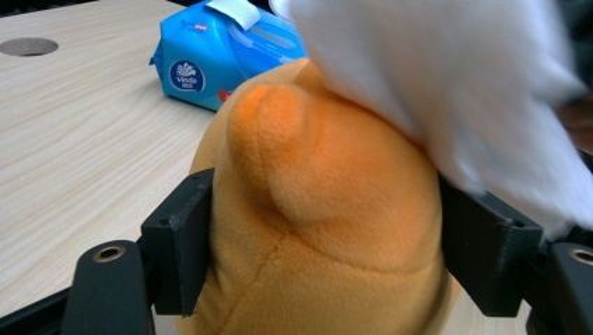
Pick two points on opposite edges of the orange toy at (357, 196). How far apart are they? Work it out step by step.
Actual size ≈ 5.7 cm
Endpoints: (213, 196), (439, 196)
Size in the image = 439 − 213 = 226 px
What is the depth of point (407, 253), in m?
0.068
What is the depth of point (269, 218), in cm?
6.7
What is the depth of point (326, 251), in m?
0.065
